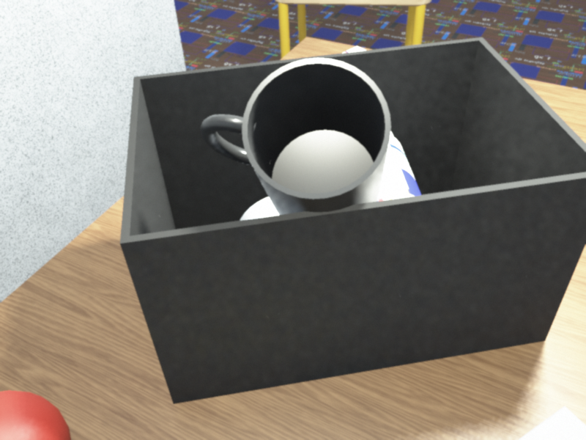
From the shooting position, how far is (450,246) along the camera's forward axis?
0.372 meters

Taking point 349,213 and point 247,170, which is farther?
point 247,170

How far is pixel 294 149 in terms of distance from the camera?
0.423 meters

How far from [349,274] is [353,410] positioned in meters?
0.119

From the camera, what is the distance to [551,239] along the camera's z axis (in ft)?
1.263

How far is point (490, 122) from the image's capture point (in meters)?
0.498

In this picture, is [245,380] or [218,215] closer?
[245,380]

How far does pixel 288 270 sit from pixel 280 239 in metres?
0.028

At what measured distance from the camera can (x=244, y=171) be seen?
0.548m

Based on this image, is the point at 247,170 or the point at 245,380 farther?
the point at 247,170

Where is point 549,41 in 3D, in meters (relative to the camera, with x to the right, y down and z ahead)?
(1.032, -0.719, 2.321)

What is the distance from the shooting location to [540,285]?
41.7cm

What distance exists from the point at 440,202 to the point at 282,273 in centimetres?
10.7

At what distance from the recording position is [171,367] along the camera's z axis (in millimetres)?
408

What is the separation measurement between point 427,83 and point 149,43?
0.623 meters

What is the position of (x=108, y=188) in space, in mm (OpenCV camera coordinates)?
(-321, -54, 1004)

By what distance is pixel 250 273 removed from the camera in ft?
1.176
